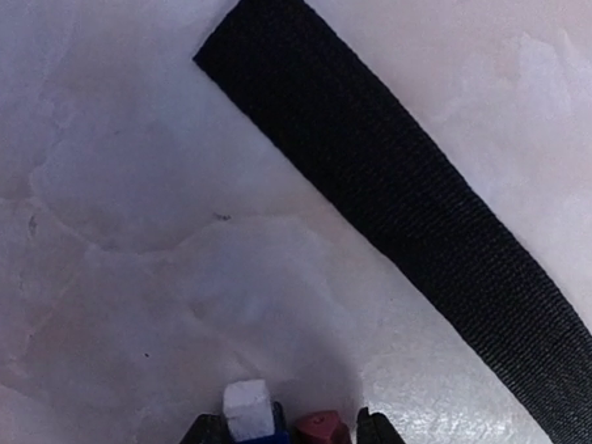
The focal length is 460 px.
(1) So how far away from us is point <489, 71> in this picture? A rough figure will do. Write numbers in words.
Solution: Nine centimetres.
(2) How far away from the viewer does point <126, 148> sit? A rough figure will do. Write numbers in words.
Solution: Nine centimetres.
(3) Give an estimate of the distance between point <237, 266> and point <489, 71>. A rough figure will do. Write numbers in words.
Solution: Seven centimetres.
(4) Give the 3D distance separating point <160, 439> and point <126, 148>. A rough figure will do. Write numbers in words.
Solution: Seven centimetres.
(5) How far is point <249, 376> from where the picture was taken? A rough figure will do. Write numbers in words.
Solution: Ten centimetres.
